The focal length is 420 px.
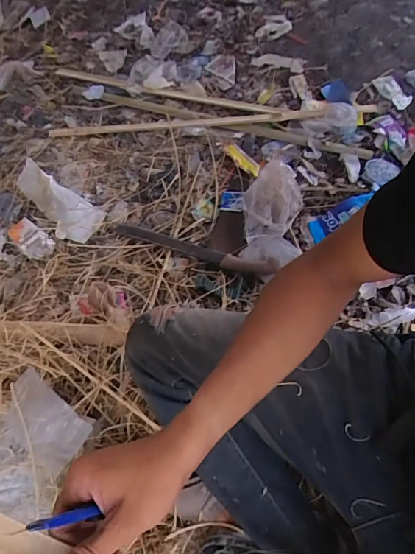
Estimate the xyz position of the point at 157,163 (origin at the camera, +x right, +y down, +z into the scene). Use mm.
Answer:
(-134, -302, 1110)

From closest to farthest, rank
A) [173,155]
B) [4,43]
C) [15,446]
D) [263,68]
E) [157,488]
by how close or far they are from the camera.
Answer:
[157,488]
[15,446]
[173,155]
[263,68]
[4,43]

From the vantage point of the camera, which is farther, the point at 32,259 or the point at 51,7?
the point at 51,7

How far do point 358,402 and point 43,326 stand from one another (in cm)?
54.8

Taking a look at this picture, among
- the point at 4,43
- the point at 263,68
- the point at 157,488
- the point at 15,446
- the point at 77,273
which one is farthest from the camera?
the point at 4,43

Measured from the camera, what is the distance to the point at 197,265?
91.3 centimetres

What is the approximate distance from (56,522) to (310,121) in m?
1.07

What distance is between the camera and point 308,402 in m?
0.52

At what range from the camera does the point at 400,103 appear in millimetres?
1130

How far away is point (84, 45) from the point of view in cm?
136.9

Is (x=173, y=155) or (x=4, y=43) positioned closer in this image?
(x=173, y=155)

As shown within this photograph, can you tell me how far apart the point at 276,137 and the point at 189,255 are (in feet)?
1.42

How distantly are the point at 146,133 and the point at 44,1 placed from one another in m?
0.81

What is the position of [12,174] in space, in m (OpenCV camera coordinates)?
(-0.506, -0.265, 1.086)

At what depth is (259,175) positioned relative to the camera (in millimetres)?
1005

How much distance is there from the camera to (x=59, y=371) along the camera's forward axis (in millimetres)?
720

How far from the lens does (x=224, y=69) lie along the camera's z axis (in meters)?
1.28

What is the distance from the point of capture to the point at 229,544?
568 millimetres

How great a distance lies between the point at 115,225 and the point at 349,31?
0.94 metres

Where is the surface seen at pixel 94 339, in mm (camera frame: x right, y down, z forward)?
(-212, 118, 782)

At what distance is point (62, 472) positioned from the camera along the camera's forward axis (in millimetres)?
607

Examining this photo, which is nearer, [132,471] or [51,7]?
[132,471]

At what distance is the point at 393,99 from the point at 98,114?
0.82m
